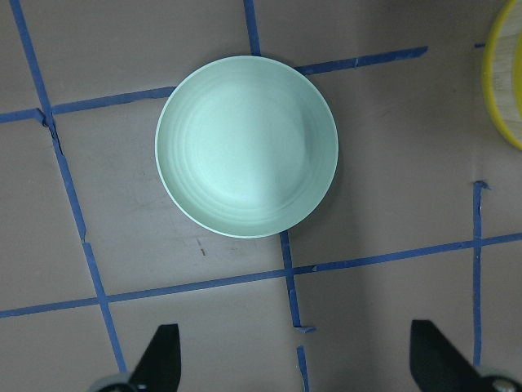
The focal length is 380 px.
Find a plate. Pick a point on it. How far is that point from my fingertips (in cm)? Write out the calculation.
Where the fingertips would meet: at (292, 333), depth ~ 16.0 cm
Plate: at (245, 146), depth ~ 43.2 cm
Ahead = object depth - fingertip depth = 43.2 - 16.0 = 27.2 cm
Right of the fingertips ~ -3.2 cm
Down from the fingertips ~ -11.6 cm
Total distance = sqrt(ahead**2 + right**2 + down**2) = sqrt(27.2**2 + (-3.2)**2 + (-11.6)**2) = 29.7 cm
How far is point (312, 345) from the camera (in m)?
0.51
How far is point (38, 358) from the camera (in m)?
0.51
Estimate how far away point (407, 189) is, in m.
0.46
